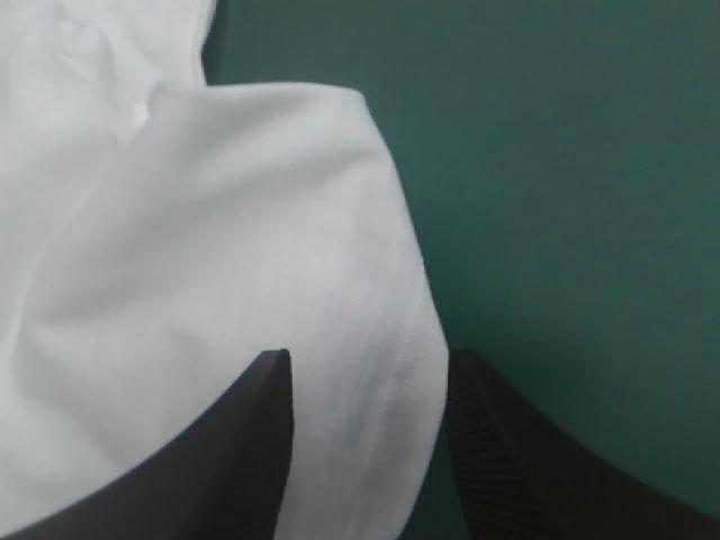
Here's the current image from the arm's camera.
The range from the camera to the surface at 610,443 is 5.9 in.
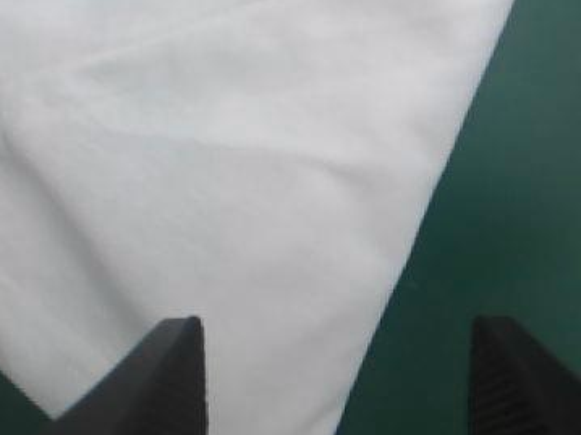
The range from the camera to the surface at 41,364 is 8.4 in.
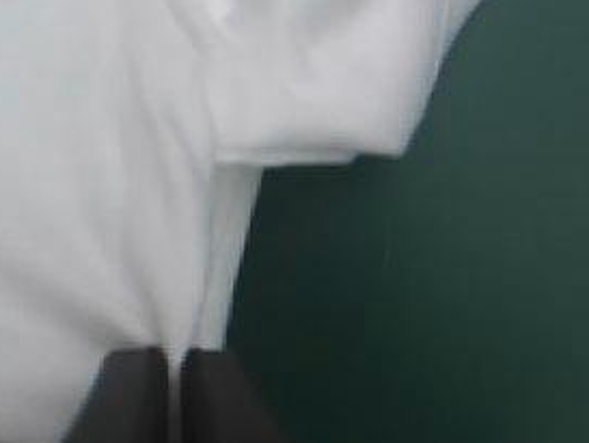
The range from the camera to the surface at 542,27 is 8.1 in.
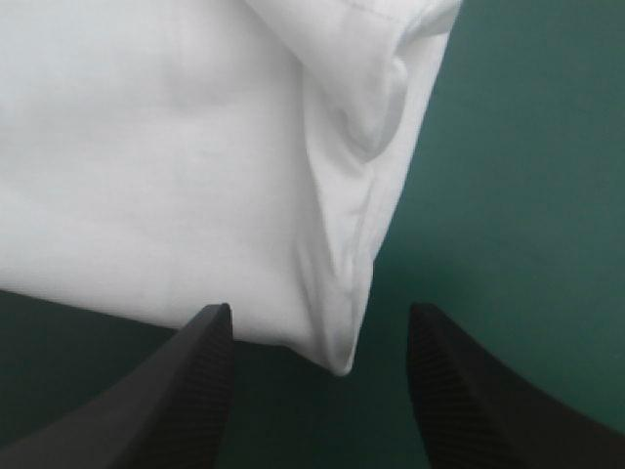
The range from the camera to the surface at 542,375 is 6.0 in.
